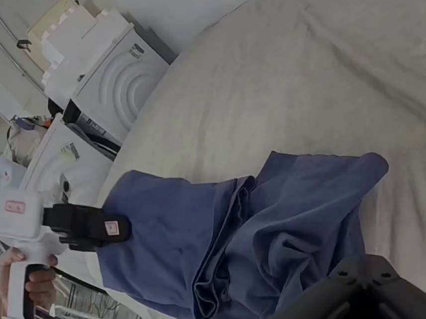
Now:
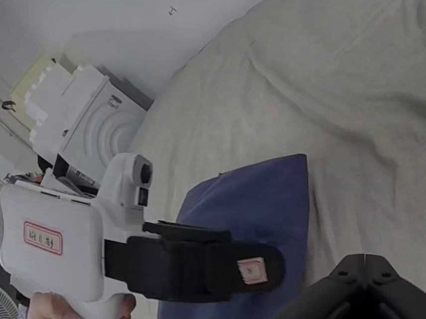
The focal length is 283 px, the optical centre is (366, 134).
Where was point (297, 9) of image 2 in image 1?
out of view
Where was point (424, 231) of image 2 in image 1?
out of view
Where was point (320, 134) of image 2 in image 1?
[417, 123]
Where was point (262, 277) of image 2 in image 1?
hidden
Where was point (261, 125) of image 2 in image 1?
[330, 101]
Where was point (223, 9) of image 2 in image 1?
out of view
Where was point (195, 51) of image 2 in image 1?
[229, 9]
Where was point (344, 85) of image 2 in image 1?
out of view
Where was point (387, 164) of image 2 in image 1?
out of view
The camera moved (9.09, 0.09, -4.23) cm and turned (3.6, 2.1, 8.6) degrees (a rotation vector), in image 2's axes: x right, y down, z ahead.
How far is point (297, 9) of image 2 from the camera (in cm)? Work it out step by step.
Same point in image 1: out of view, so can't triangulate
Depth by eye ≈ 62.5 cm
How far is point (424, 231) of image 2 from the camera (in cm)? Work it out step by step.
Same point in image 1: out of view, so can't triangulate
Depth by eye ≈ 19.1 cm
